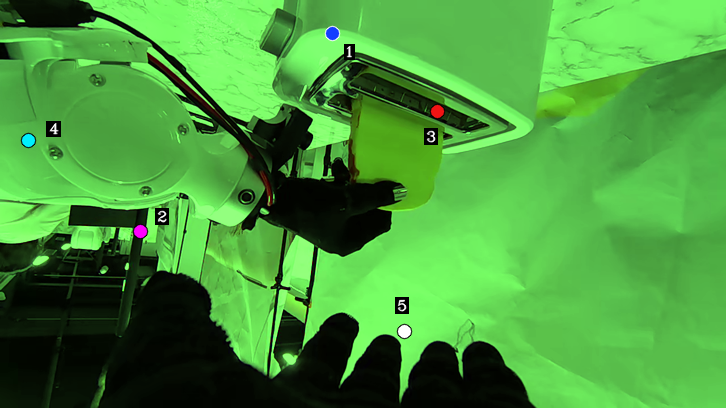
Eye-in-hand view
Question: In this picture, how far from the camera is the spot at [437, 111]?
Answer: About 28.7 cm

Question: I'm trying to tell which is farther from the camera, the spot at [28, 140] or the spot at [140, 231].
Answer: The spot at [140, 231]

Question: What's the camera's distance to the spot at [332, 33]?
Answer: About 17.9 cm

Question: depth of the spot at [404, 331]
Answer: About 92.1 cm

